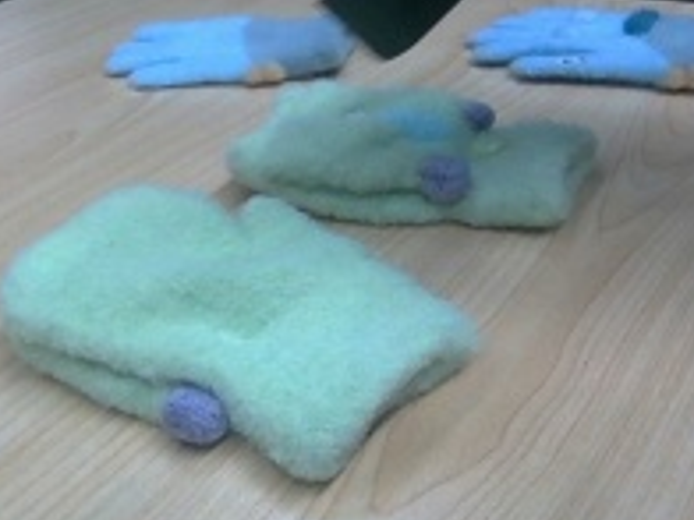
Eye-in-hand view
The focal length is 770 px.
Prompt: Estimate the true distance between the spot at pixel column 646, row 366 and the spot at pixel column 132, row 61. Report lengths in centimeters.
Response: approx 29.7 centimeters

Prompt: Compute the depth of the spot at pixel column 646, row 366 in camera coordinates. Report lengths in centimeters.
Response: I'd say 19.5 centimeters.

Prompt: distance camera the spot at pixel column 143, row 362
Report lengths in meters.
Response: I'd say 0.178 meters.

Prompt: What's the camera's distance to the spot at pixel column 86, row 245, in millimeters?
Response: It's 202 millimeters away.

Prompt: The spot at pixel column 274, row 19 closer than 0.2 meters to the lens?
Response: nope

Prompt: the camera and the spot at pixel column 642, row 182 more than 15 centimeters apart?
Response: yep

